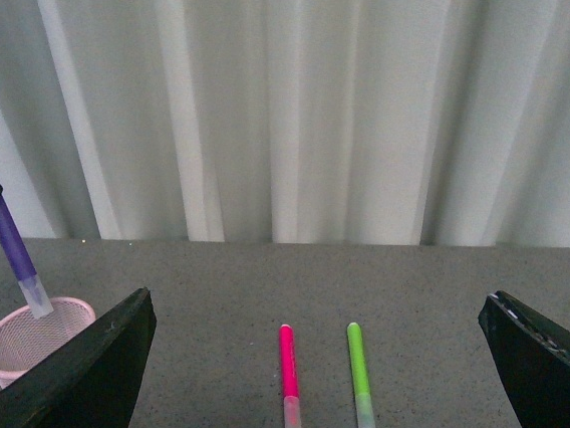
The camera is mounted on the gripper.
**Question:** Say the depth of the spot at pixel (540, 37). [millimeters] Return JSON.
**Answer:** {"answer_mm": 474}

**Question:** Say the depth of the spot at pixel (284, 11). [millimeters] Return JSON.
**Answer:** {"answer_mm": 494}

**Question:** Say the depth of the spot at pixel (348, 296). [millimeters] Return JSON.
**Answer:** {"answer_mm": 540}

**Question:** Say the depth of the spot at pixel (159, 302). [millimeters] Return JSON.
**Answer:** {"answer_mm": 529}

**Question:** Say the depth of the spot at pixel (346, 60). [millimeters] Return JSON.
**Answer:** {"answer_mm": 544}

**Question:** Say the depth of the spot at pixel (533, 353). [millimeters] Return JSON.
**Answer:** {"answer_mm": 82}

